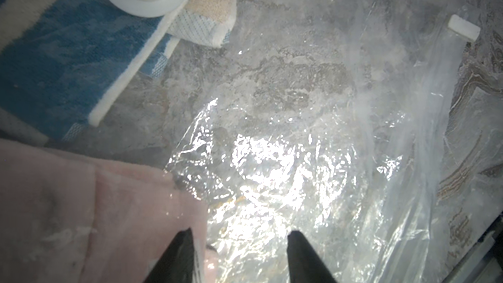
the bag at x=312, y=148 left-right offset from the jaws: Right 5.7 centimeters
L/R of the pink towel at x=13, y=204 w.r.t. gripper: Left
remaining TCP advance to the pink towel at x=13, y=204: 1.7 centimeters
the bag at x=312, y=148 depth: 19.4 centimeters
